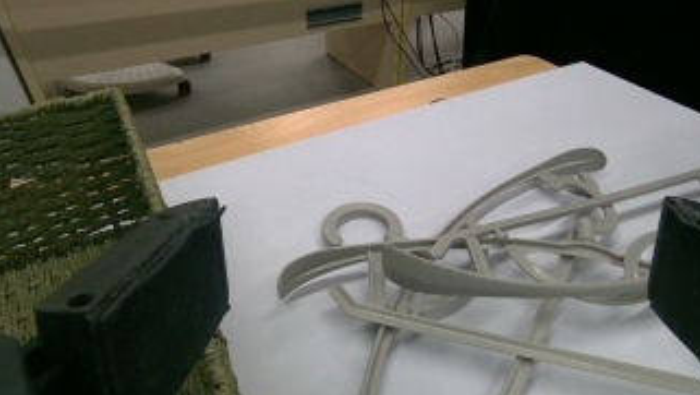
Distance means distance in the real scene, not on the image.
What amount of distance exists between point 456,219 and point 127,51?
1.280m

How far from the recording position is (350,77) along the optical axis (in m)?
2.065

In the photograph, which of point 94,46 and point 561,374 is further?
point 94,46

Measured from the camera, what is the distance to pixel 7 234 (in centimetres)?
34.6

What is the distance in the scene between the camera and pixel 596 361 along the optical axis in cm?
28.3

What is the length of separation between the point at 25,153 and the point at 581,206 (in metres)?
0.422

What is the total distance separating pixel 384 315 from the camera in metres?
0.318

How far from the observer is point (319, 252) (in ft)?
1.149

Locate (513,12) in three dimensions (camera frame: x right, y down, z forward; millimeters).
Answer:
(514, -582, 1435)

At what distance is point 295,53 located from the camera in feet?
7.491

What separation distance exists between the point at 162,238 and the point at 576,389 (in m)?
0.284

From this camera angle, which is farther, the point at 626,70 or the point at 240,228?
the point at 626,70

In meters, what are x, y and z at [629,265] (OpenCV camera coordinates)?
(0.210, 0.051, 0.340)

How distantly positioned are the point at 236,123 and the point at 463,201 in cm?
144.7

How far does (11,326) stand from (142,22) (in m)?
1.229

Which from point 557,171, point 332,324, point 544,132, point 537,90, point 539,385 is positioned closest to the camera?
point 539,385

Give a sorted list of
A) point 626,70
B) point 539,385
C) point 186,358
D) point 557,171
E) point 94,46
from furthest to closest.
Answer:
point 94,46, point 626,70, point 557,171, point 539,385, point 186,358

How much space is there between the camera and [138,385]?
0.224 feet

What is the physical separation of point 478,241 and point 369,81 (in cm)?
173.9

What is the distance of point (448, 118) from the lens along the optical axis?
21.47 inches

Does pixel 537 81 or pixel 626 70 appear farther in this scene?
pixel 626 70

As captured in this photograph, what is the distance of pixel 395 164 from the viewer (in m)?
0.472

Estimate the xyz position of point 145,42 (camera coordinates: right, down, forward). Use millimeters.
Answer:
(-577, -440, 1380)
